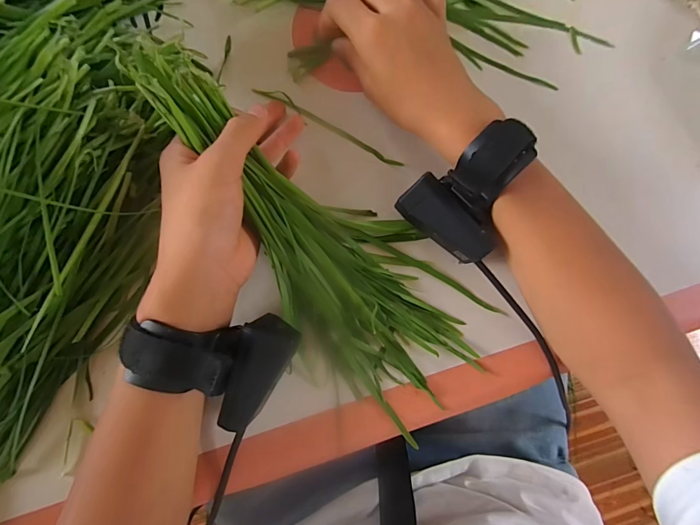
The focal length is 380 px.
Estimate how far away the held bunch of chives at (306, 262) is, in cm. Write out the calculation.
Edges: (137, 38), (475, 366)
True size ≈ 32.3 cm
Size in the image = sqrt((475 - 137)^2 + (366 - 38)^2) = 471 px
Depth = focal length * true size / size in the image = 380 * 32.3 / 471 = 26.1 cm
